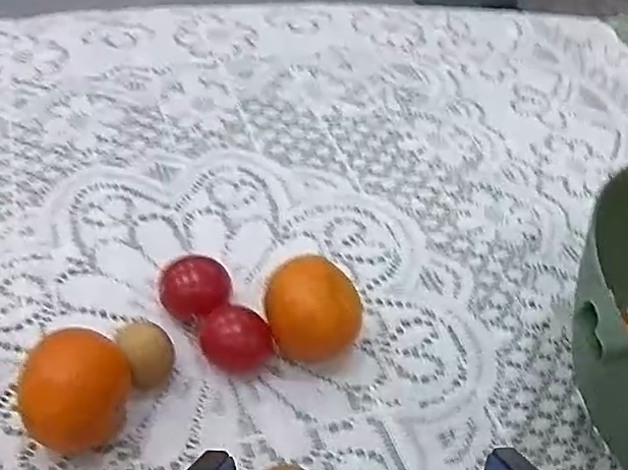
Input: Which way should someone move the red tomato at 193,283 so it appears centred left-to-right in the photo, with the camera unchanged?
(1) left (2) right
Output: 2
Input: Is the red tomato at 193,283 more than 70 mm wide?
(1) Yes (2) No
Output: 2
